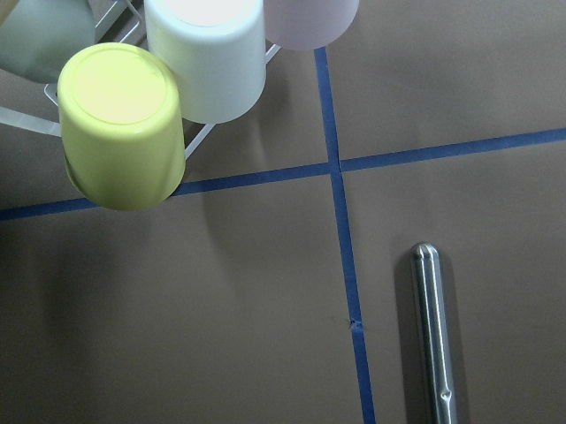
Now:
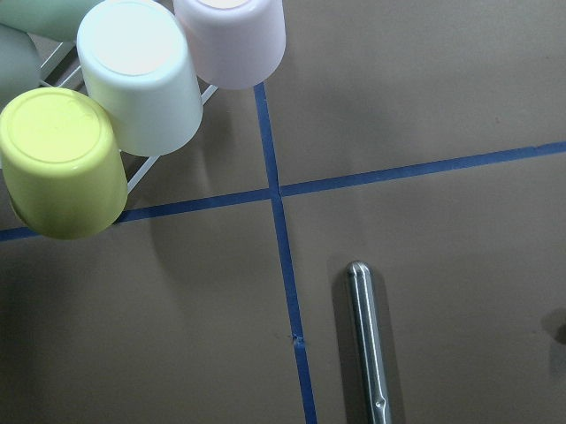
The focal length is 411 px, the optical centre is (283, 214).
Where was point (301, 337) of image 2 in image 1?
[359, 322]
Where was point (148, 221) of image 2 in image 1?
[200, 195]
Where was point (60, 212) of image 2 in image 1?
[121, 179]
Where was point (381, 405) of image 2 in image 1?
[447, 396]
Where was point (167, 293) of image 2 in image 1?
[219, 270]
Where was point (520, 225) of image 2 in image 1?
out of view
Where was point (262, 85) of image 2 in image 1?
[323, 49]
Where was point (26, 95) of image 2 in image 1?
[89, 50]
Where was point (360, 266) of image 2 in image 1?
[428, 248]
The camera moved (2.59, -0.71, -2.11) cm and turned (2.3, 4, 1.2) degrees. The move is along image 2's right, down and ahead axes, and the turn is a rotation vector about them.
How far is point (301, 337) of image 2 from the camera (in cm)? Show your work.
In image 1: (359, 322)
Lens distortion: small
Without the rotation = (359, 322) rotated by (-2.3, -4, -1.2) degrees = (333, 337)
Disparity in x = 333 - 301 = 32 px
Pixels from centre = 333 - 283 = 50 px
Depth = (focal length * move right - pixels from centre * move ahead) / disparity = (411 * 2.59 - 50 * (-2.11)) / 32 = (1064.49 - (-105.5)) / 32 = 1169.99 / 32 = 36.6 cm
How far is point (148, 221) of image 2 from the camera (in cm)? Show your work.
In image 1: (200, 195)
Lens distortion: small
Without the rotation = (200, 195) rotated by (-2.3, -4, -1.2) degrees = (170, 213)
Disparity in x = 170 - 148 = 22 px
Pixels from centre = 170 - 283 = -113 px
Depth = (focal length * move right - pixels from centre * move ahead) / disparity = (411 * 2.59 - (-113) * (-2.11)) / 22 = (1064.49 - 238.43) / 22 = 826.06 / 22 = 37.5 cm
